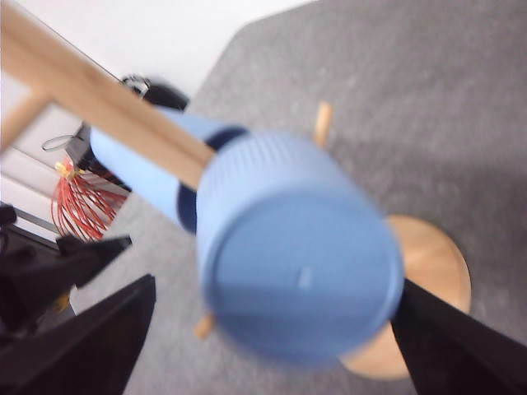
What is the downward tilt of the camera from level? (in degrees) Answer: 36°
